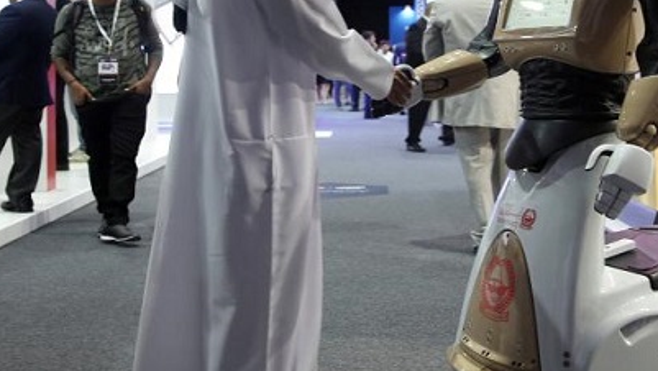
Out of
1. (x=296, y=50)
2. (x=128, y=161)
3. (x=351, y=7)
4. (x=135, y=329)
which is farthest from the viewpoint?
(x=351, y=7)

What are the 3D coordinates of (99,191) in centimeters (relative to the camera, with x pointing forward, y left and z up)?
(554, 131, -3)

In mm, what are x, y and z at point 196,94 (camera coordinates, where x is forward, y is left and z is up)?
(2360, 327, 226)

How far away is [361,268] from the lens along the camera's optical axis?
16.0 feet

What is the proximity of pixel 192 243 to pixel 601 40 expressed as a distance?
1.19 meters

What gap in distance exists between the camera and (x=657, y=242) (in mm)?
2800

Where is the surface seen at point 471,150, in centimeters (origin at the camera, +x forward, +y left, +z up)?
(523, -80, 20)

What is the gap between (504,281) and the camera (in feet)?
8.52

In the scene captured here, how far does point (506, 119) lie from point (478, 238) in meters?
0.71

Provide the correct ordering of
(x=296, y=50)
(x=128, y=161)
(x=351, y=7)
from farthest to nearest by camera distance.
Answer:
(x=351, y=7) > (x=128, y=161) > (x=296, y=50)

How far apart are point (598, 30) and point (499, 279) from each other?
73cm

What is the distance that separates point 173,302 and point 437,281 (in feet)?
7.62

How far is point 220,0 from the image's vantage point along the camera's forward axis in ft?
7.38

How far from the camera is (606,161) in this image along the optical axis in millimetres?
2415

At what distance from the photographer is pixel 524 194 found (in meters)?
2.61

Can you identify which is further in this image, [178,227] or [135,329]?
[135,329]

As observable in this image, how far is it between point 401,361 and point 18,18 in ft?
12.1

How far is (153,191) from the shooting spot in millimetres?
8082

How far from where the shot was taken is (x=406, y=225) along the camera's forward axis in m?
6.19

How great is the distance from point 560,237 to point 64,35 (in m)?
3.76

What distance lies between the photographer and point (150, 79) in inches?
207

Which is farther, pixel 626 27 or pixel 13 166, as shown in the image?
pixel 13 166
